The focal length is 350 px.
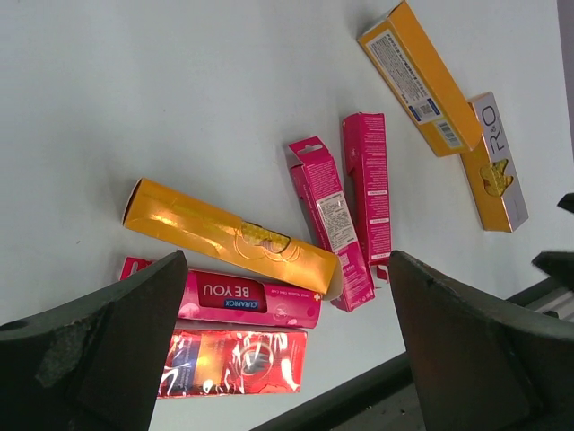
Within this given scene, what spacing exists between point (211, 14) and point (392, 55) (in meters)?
0.20

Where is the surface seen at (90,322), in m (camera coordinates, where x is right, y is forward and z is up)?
(-0.046, 0.079, -0.024)

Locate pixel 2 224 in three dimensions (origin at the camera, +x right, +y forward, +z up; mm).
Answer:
(-210, 253, -5)

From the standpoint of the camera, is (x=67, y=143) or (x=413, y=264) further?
(x=67, y=143)

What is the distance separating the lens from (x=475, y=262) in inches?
19.85

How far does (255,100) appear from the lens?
1.134 ft

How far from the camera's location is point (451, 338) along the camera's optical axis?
0.09 meters

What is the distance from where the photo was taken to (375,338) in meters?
0.42

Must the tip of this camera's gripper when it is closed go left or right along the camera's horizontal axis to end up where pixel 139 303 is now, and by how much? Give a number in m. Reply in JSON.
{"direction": "left", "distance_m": 0.043}

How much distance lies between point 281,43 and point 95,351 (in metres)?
0.35

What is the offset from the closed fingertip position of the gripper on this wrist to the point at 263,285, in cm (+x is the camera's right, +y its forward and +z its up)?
(-2.2, 16.7, -4.3)

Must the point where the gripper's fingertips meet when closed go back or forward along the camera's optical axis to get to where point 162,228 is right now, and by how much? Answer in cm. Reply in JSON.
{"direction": "forward", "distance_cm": 10.9}

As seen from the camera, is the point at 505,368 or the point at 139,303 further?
the point at 139,303

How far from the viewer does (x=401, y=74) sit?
40.0cm

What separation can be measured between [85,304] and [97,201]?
0.724 ft

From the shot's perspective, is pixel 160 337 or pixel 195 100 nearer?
pixel 160 337

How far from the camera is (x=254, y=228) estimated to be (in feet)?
0.97

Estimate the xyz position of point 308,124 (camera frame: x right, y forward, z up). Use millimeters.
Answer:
(19, 374, 100)

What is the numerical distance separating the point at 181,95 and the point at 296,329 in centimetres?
23.9

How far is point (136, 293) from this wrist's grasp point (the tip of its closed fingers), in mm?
64

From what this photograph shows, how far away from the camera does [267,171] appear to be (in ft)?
1.15

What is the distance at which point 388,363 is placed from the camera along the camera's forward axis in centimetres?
43.1

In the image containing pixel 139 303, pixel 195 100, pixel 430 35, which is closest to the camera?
pixel 139 303

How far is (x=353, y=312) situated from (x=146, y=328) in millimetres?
325

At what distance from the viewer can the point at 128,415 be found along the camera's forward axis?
97 mm

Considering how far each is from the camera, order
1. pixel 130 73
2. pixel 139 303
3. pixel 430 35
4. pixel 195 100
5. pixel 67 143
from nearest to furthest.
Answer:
pixel 139 303 < pixel 67 143 < pixel 130 73 < pixel 195 100 < pixel 430 35

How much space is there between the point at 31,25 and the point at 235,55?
160 millimetres
